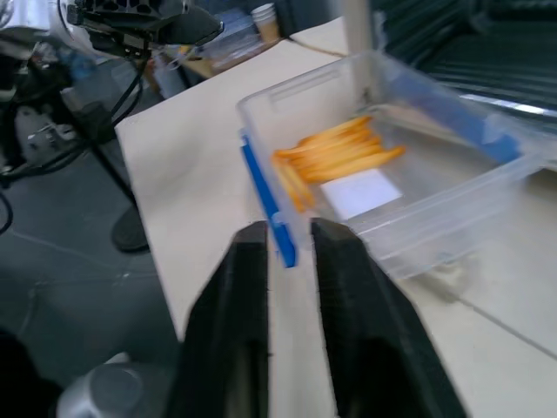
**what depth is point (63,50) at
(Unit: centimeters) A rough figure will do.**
34

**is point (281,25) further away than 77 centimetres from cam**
Yes.

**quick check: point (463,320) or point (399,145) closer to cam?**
point (463,320)

